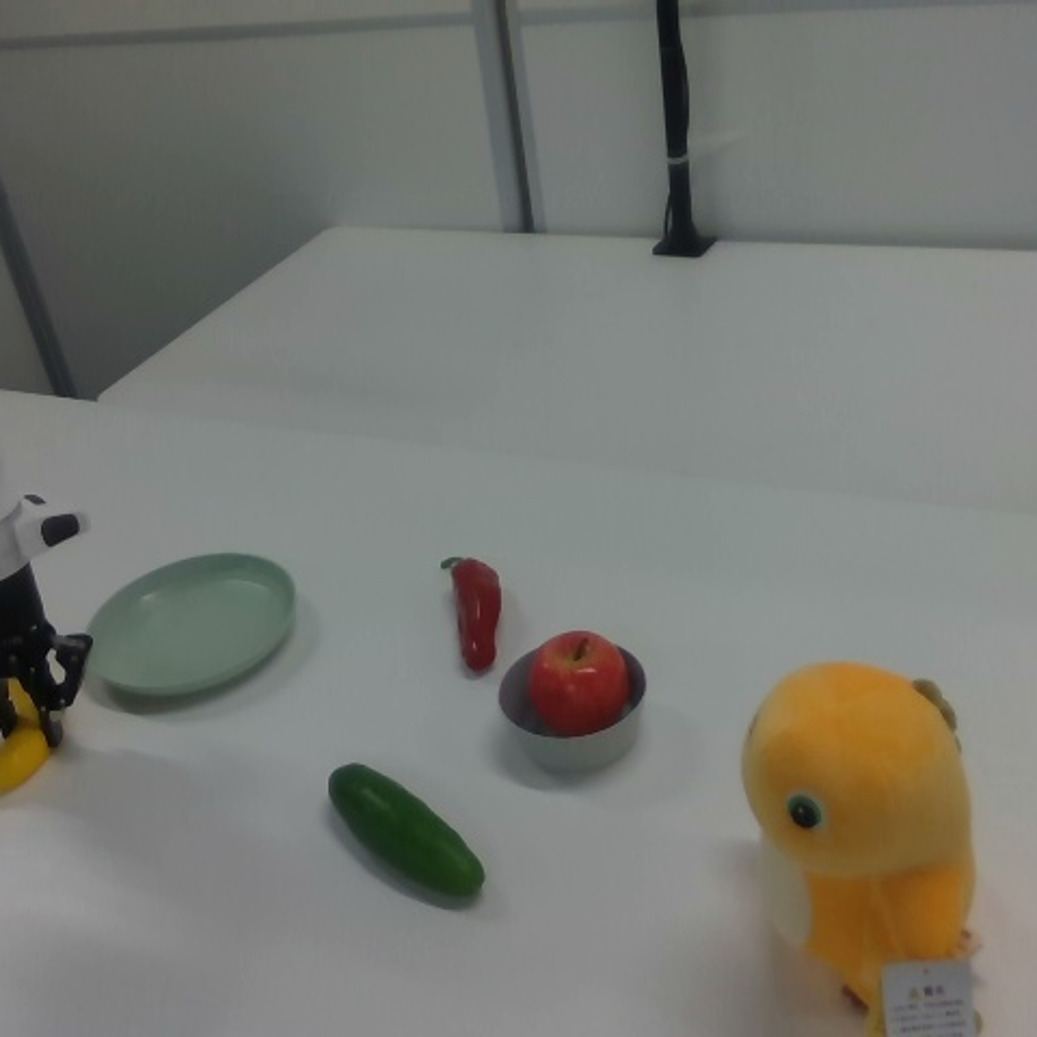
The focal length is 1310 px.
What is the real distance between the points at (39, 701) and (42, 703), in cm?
0.3
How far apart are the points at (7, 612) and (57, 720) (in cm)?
12.7
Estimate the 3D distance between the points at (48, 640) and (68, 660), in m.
0.022
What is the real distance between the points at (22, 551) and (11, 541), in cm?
1.4
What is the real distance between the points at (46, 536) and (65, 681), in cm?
12.9
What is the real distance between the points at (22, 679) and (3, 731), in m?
0.067
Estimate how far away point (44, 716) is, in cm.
110.7
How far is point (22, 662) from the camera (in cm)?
106.9
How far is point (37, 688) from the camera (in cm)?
108.5
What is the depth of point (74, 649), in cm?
107.3
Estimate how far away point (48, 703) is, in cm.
109.9
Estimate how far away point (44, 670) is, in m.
1.102
